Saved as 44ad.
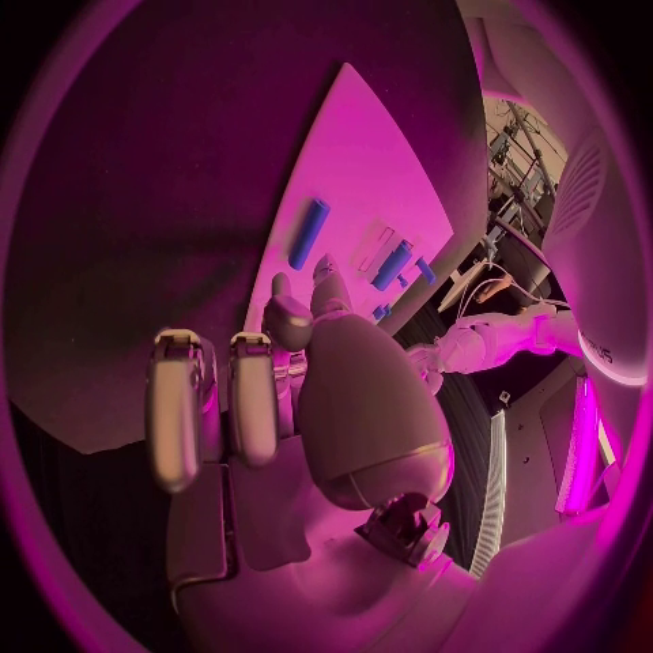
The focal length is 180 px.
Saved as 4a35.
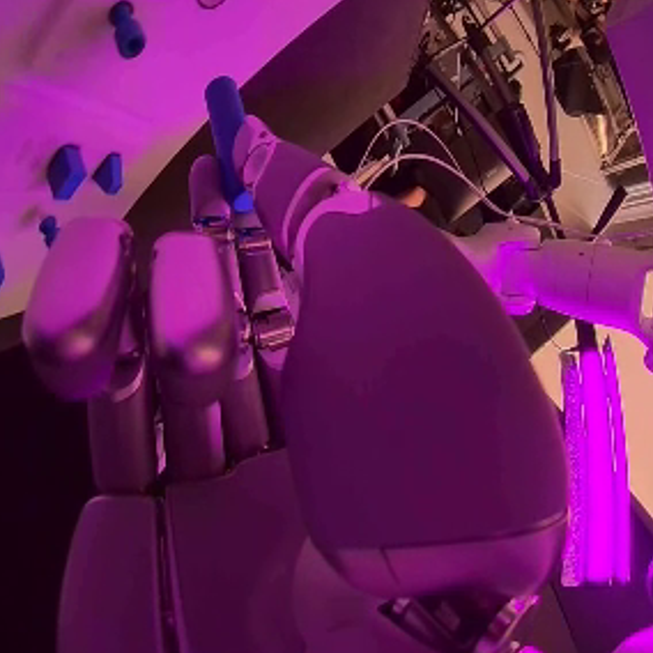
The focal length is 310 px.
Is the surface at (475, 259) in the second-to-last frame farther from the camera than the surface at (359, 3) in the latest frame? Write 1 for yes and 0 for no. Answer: 1
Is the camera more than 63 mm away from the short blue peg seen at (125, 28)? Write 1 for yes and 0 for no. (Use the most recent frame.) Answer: 1
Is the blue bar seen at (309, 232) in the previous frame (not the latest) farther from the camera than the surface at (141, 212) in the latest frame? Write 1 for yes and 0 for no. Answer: 0
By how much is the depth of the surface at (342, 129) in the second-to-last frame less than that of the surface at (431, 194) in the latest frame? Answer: 1483 mm
